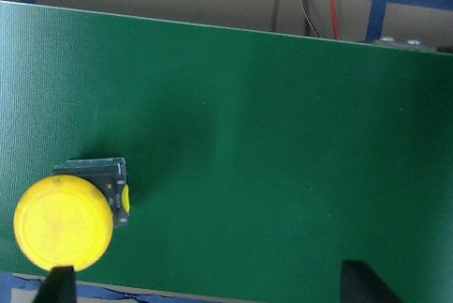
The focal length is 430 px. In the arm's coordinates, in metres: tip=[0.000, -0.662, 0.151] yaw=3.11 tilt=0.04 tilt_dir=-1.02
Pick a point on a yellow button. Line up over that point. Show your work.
Yellow button: pixel (64, 224)
Spot straight below the gripper: (198, 212)
Gap right in the picture ~ -0.059 m
Gap up in the picture ~ 0.011 m (measured parallel to the ground, though from here the point appears below the landing spot)
Picture right, in the arm's axes = (cos(yaw), sin(yaw)) = (cos(3.11), sin(3.11)) = (-1.000, 0.032)
Picture up, in the arm's axes = (-sin(yaw), cos(yaw)) = (-0.032, -1.000)
Move = gap right * picture right + gap up * picture up = -0.059 * (-1.000, 0.032) + 0.011 * (-0.032, -1.000) = (0.059, -0.013) m
New position = tip + move = (0.000, -0.662) + (0.059, -0.013) = (0.059, -0.675) m
Distance to move = sqrt(0.059**2 + (-0.013)**2) = 0.060 m
Lined up before the move (within 0.02 m)? 0.060 >= 0.02, so no
